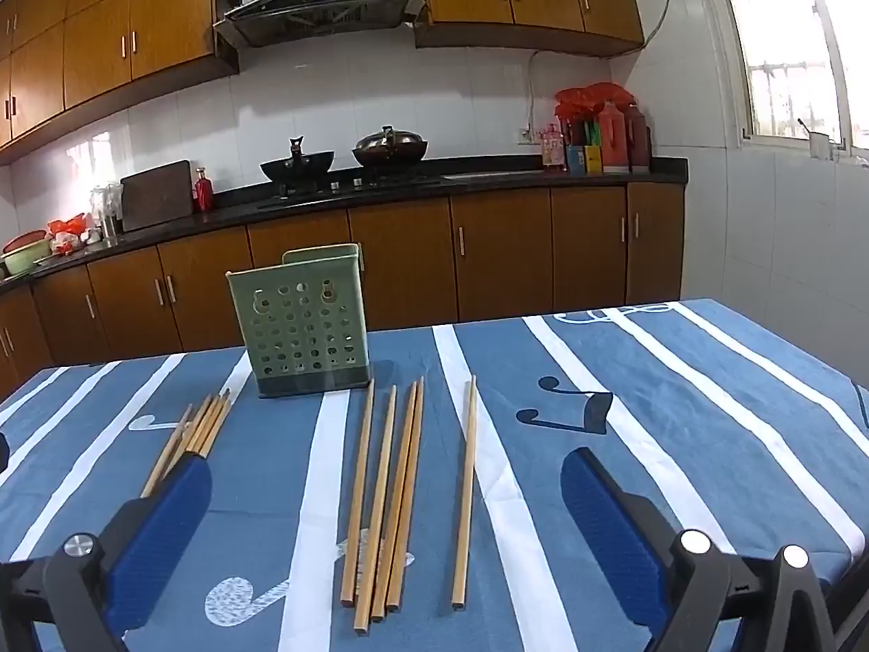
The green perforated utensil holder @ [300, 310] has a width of 128 mm.
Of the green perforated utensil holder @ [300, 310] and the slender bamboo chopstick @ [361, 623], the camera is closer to the slender bamboo chopstick.
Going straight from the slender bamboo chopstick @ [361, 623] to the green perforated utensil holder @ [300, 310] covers 299 mm.
